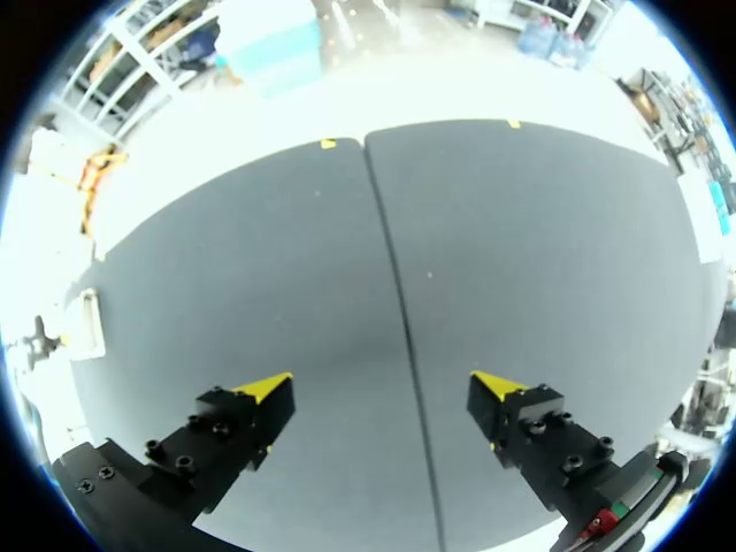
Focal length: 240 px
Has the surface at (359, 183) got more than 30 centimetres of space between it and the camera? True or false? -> false
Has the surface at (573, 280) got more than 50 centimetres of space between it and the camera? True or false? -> false
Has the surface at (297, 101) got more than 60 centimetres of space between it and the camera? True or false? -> false
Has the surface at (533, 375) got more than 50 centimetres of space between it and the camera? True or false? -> false
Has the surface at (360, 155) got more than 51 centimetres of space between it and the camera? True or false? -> false
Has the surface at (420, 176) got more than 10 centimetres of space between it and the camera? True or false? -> true
